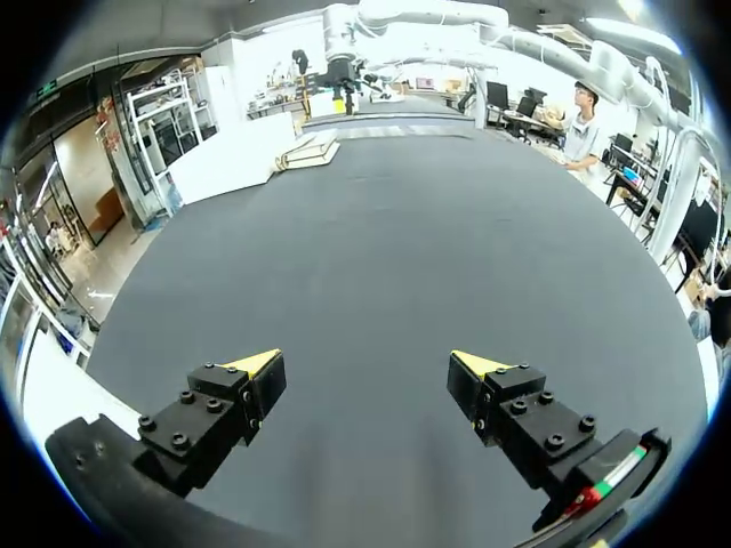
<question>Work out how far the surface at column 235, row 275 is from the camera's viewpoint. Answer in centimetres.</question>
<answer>34.7 cm.</answer>
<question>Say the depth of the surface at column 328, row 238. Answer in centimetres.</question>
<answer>39.0 cm.</answer>
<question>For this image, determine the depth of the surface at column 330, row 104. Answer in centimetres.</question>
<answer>138.3 cm.</answer>
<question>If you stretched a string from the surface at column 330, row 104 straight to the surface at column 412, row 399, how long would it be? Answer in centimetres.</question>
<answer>177.2 cm.</answer>
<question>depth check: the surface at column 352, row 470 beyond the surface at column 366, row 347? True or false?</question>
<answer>False.</answer>
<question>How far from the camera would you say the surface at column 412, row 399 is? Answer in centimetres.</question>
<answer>20.6 cm.</answer>
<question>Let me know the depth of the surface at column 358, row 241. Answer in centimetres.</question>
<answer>37.8 cm.</answer>
